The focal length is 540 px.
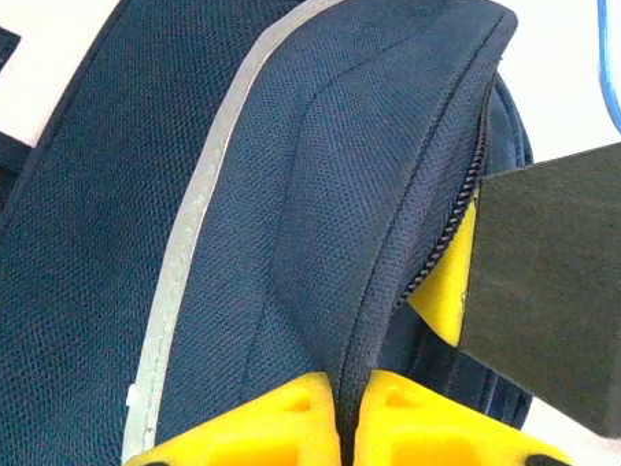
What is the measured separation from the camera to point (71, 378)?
6.96 inches

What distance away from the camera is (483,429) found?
0.071m

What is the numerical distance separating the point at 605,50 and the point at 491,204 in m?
0.407

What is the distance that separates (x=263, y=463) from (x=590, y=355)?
63 millimetres

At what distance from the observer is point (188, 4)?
203 mm

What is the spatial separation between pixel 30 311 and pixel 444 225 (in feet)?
0.468

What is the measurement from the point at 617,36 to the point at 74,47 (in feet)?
1.412

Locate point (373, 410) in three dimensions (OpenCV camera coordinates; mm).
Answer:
(9, 25, 77)

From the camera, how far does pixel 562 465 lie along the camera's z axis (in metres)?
0.062

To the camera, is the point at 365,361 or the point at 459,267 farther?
the point at 459,267

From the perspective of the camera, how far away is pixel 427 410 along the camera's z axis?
7.7 cm

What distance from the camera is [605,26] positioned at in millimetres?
428

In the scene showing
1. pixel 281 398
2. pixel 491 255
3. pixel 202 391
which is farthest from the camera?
pixel 202 391

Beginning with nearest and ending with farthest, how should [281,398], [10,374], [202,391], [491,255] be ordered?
[281,398], [491,255], [202,391], [10,374]

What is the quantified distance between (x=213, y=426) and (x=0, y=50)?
0.191 meters

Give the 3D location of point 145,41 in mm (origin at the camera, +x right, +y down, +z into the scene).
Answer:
(-62, -73, 203)

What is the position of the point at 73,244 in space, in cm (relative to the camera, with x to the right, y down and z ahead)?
(-8.1, 0.4, 18.9)

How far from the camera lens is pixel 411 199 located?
3.56 inches

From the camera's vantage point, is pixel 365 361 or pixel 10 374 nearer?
pixel 365 361

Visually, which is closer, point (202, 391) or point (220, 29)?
point (202, 391)

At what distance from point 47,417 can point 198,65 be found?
0.413 feet

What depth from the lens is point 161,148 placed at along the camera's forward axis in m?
0.189

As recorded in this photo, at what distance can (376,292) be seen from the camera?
0.283ft
